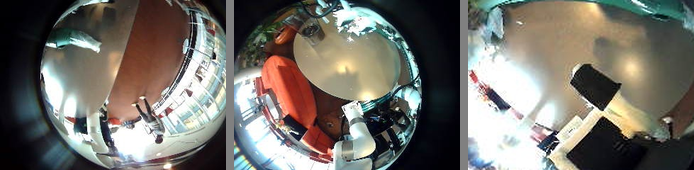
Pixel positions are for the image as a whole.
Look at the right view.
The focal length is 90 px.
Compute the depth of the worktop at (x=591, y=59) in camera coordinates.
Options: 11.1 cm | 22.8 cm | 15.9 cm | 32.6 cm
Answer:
11.1 cm
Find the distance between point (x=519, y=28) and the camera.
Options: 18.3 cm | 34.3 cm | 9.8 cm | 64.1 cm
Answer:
9.8 cm
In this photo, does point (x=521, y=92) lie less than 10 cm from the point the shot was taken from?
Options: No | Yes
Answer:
No
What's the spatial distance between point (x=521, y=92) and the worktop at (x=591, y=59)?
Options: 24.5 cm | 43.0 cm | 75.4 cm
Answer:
24.5 cm
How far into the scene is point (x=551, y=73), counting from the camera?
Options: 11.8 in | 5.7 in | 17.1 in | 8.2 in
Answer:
5.7 in
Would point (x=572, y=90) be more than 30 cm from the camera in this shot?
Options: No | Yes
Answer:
No
